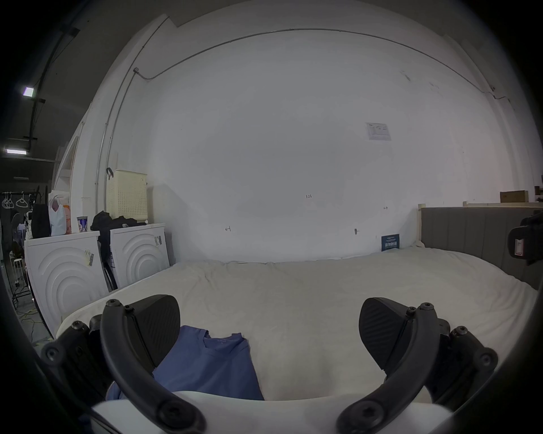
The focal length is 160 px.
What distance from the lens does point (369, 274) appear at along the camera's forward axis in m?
0.695

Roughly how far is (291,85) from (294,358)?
1738 mm

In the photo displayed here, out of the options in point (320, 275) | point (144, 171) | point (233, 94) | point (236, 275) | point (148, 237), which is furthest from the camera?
point (144, 171)

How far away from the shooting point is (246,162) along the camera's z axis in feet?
3.989

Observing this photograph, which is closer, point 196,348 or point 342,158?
point 196,348

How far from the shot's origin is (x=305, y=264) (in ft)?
3.334

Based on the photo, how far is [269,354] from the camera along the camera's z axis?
12.27 inches

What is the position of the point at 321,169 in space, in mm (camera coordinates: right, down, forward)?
(369, -359, 1128)

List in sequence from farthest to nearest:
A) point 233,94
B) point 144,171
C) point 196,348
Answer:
point 144,171, point 233,94, point 196,348

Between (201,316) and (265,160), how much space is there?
1090 mm

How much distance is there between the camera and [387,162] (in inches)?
40.67

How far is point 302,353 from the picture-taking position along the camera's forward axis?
0.305 meters

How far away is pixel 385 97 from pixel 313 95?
2.402ft

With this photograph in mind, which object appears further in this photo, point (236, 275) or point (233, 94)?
point (233, 94)

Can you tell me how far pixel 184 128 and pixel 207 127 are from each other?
11.38 inches

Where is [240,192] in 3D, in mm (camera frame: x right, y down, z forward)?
(-246, -201, 1233)

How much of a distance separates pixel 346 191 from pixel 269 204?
586 millimetres

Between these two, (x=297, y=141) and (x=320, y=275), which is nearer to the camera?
(x=320, y=275)

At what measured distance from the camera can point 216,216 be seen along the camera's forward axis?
4.185ft

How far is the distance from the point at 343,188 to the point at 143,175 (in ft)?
5.893

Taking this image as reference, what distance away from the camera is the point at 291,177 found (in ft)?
3.825

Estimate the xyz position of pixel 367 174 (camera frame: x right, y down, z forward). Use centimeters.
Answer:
(73.6, -33.7, 107.1)

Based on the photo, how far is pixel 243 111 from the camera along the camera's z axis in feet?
3.932
